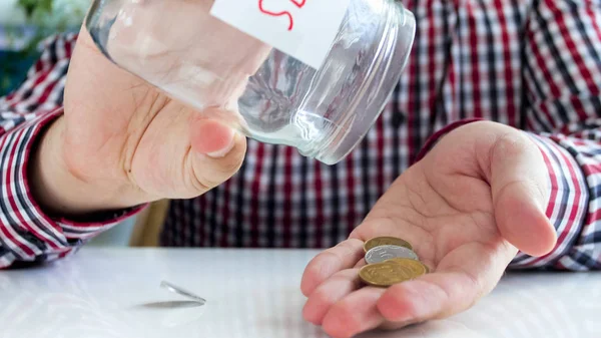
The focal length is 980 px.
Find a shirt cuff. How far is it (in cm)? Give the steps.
Position in the image: (560, 204)
Edge pixels: (554, 268), (560, 136)
Apparent span = sqrt((560 - 554)^2 + (268 - 136)^2) = 132 px
Real span ≈ 5.6 cm
Distance from the camera = focal length * real span / apparent span = 980 * 5.6 / 132 = 41.6 cm
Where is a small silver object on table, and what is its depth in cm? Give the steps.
Position in the image: (182, 292)
Edge pixels: (160, 282), (205, 302)
Apparent span = sqrt((205 - 160)^2 + (302 - 282)^2) = 49 px
Real span ≈ 1.9 cm
Distance from the camera = focal length * real span / apparent span = 980 * 1.9 / 49 = 38.0 cm
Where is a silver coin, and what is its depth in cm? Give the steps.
Position in the image: (389, 254)
Edge pixels: (366, 255), (414, 252)
Apparent span = sqrt((414 - 366)^2 + (255 - 252)^2) = 48 px
Real span ≈ 1.8 cm
Distance from the camera = focal length * real span / apparent span = 980 * 1.8 / 48 = 36.8 cm
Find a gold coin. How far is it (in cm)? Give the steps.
Position in the image: (391, 272)
Edge pixels: (359, 276), (425, 269)
Apparent span = sqrt((425 - 359)^2 + (276 - 269)^2) = 66 px
Real span ≈ 2.3 cm
Distance from the camera = focal length * real span / apparent span = 980 * 2.3 / 66 = 34.2 cm
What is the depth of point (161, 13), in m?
0.330
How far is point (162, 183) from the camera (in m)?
0.391
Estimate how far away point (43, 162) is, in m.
0.444
